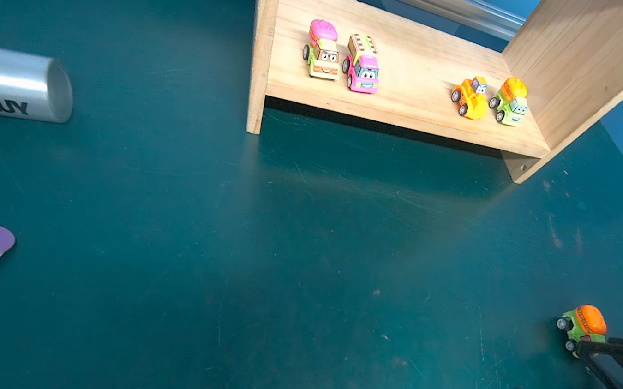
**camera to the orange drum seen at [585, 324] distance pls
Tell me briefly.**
Depth: 28.6 cm.

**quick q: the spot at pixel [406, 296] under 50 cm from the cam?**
Yes

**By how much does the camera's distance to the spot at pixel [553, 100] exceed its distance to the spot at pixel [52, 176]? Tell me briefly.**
Estimated 11.9 cm.

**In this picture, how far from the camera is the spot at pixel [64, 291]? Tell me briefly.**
About 22.7 cm.

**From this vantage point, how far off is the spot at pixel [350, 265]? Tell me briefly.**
Depth: 29.0 cm.

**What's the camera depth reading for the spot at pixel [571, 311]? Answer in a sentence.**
I'd estimate 30.9 cm.

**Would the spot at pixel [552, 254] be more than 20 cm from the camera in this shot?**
Yes

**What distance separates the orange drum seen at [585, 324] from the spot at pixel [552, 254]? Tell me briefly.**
Straight line: 10.8 cm.

